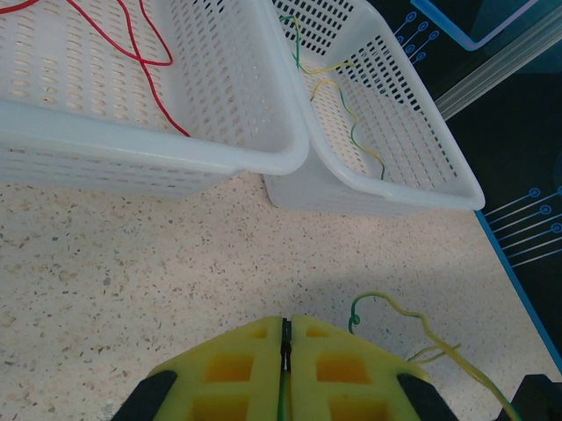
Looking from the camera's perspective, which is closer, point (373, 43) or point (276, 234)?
point (276, 234)

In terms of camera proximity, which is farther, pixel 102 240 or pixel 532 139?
pixel 532 139

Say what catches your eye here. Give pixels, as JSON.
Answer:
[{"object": "thin green-and-yellow cable", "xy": [413, 317]}]

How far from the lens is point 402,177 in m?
0.433

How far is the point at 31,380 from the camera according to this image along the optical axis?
0.165 meters

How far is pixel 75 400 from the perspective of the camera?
0.171 metres

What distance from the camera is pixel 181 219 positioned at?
25.9 cm

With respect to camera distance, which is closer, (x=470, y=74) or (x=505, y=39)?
(x=505, y=39)

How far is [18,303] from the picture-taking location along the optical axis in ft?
0.578

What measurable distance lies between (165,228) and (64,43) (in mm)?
168

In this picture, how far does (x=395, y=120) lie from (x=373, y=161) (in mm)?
61

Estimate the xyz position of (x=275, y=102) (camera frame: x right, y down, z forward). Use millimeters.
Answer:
(-4, -72, 228)

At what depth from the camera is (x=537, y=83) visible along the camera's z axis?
639 mm

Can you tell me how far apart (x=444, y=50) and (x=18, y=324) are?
725mm

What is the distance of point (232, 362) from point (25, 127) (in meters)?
0.108

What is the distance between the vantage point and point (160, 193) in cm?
23.8

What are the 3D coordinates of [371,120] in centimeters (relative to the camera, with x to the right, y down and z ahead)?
(12.5, -12.5, 47.5)

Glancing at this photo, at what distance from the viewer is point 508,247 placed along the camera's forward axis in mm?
655
